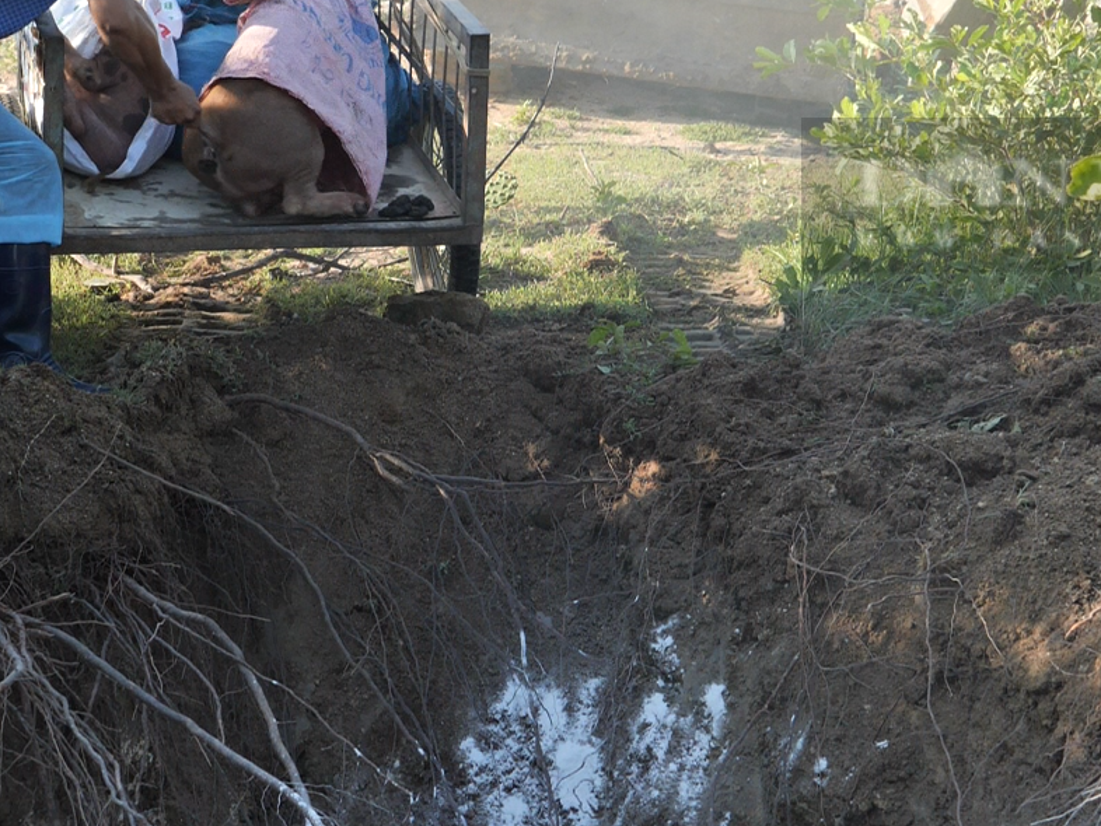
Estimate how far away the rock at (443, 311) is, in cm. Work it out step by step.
Opposite edges: (386, 301), (489, 315)
True size: about 29.9 cm
Size in pixels = sqrt((489 - 386)^2 + (315 - 301)^2) = 104 px
Focal length: about 1750 px
Depth = focal length * true size / size in pixels = 1750 * 29.9 / 104 = 503.1 cm
